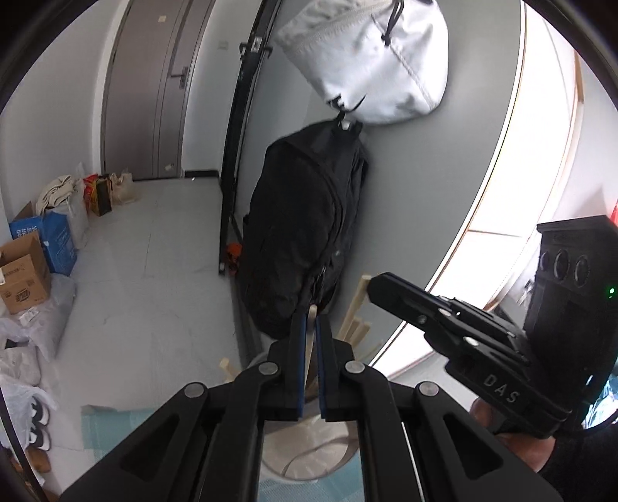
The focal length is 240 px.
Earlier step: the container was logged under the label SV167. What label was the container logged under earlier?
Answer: It was logged under the label SV167.
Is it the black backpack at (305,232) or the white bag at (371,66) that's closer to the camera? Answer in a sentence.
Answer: I'd say the white bag.
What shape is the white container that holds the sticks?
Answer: It is round, like a cup.
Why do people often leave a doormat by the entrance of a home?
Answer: To wipe dirt off shoes
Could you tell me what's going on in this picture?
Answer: A black gripper is held over a white container of wooden sticks, with hanging bags, a hallway with boxes and a grey door behind it.
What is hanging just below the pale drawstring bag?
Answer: A black backpack is hanging just below it.
